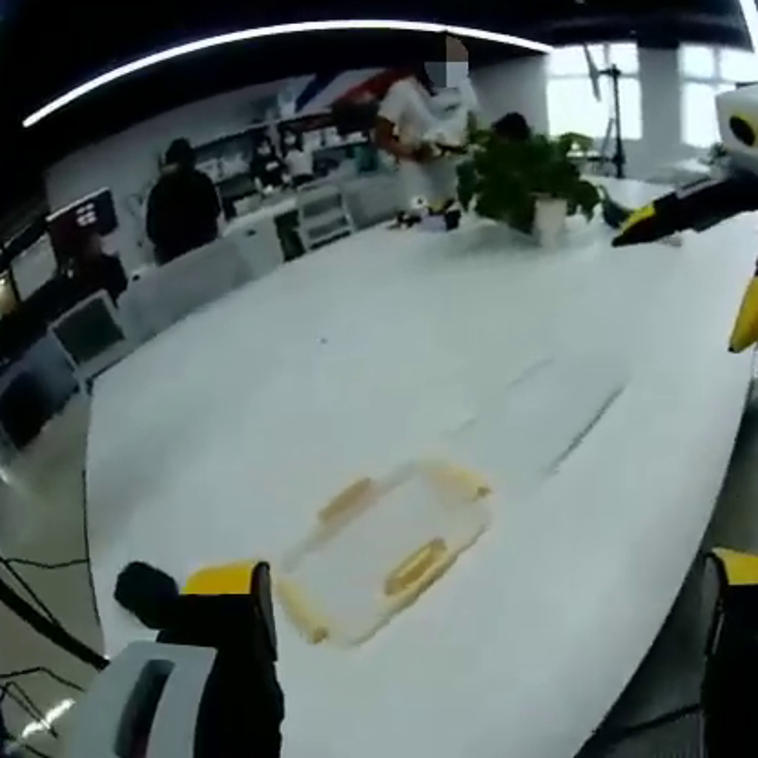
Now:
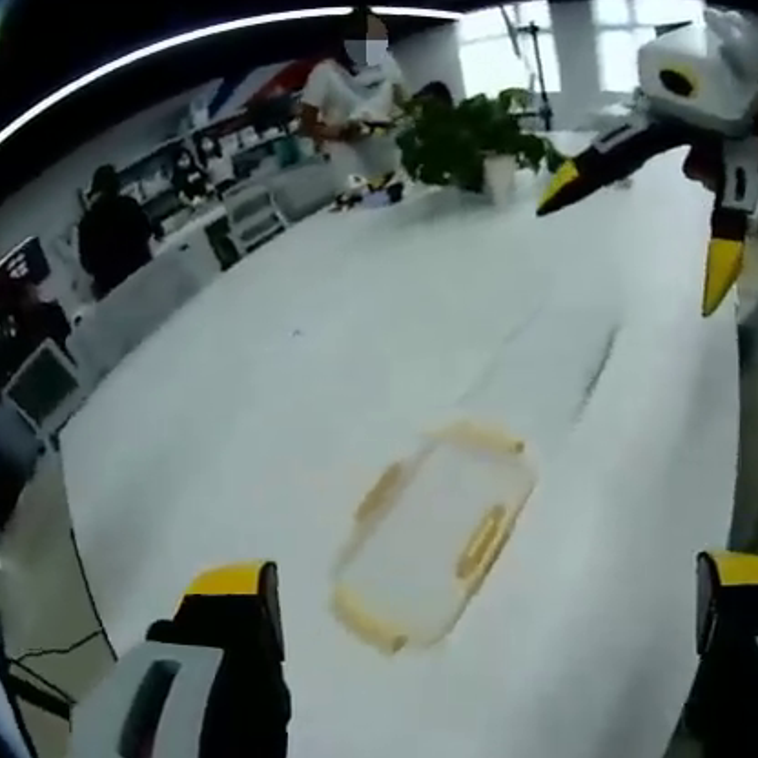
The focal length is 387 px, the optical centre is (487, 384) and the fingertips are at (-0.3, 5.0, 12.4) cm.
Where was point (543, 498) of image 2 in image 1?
[492, 542]
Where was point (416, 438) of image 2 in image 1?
[398, 462]
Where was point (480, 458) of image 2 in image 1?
[442, 496]
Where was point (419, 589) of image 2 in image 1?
[350, 594]
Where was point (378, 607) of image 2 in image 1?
[316, 600]
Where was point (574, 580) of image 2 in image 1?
[494, 624]
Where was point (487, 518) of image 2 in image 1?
[425, 547]
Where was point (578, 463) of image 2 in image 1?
[534, 517]
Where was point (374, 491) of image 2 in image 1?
[340, 497]
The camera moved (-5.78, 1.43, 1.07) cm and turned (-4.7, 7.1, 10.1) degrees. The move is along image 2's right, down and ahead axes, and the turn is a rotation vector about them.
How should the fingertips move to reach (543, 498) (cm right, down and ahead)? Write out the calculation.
Same point in image 1: (492, 542)
Lens distortion: small
Without the rotation = (492, 542) rotated by (4.7, -7.1, -10.1) degrees = (469, 507)
Shift in x = 469 − 543 = -74 px
Pixels from centre = 469 − 487 = -18 px
Depth = (focal length × move right − pixels from centre × move ahead) ÷ shift = (387 × (-5.78) − (-18) × 1.07) ÷ (-74) = (-2236.86 − (-19.26)) ÷ (-74) = -2217.6 ÷ (-74) = 30.0 cm
Right of the camera ≈ 4.5 cm
Down from the camera ≈ 9.2 cm
Offset = (right, down, depth) − fingertips = (4.5, 9.2, 30.0) − (-0.3, 5.0, 12.4) = (4.8, 4.2, 17.6) cm
Would closing now pinch that exact spot? no
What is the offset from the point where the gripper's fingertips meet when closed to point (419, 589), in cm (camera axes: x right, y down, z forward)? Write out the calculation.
Same point in image 1: (350, 594)
Lens distortion: too large to triangulate
Depth ≈ 25.3 cm
Right of the camera ≈ -5.0 cm
Down from the camera ≈ 15.1 cm
Offset = (right, down, depth) − fingertips = (-5.0, 15.1, 25.3) − (-0.3, 5.0, 12.4) = (-4.7, 10.1, 12.9) cm
Would closing now pinch that exact spot? no
